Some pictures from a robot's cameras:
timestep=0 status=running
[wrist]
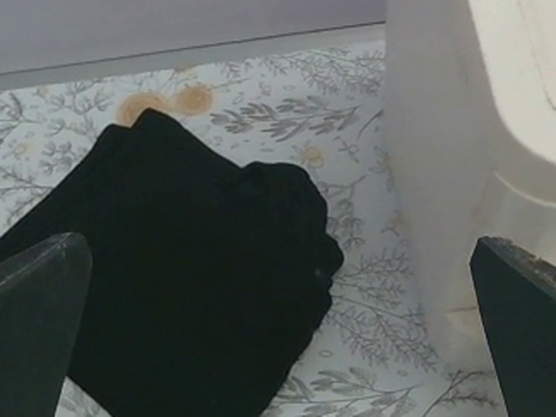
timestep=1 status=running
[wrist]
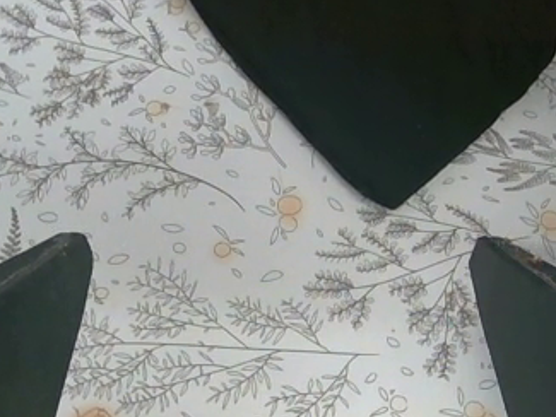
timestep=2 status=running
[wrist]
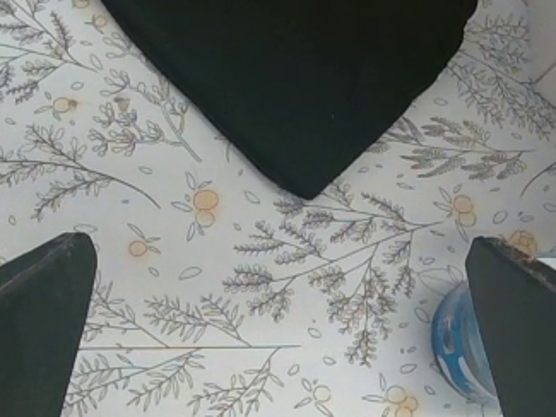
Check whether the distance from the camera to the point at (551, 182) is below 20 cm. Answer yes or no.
No
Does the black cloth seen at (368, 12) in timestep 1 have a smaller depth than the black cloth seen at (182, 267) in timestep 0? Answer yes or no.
Yes
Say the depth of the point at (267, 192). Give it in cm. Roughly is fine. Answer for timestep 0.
43 cm
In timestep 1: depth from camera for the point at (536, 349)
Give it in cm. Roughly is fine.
11 cm
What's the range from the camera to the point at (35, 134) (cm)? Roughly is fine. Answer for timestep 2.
35 cm
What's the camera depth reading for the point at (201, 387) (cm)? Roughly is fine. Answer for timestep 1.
33 cm
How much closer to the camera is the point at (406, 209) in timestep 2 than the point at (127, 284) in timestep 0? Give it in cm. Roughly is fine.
7 cm
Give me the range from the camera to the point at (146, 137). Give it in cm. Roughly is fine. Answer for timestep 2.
36 cm
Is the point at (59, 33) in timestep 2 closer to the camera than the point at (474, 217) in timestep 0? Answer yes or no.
No
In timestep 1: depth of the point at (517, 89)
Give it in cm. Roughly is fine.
36 cm
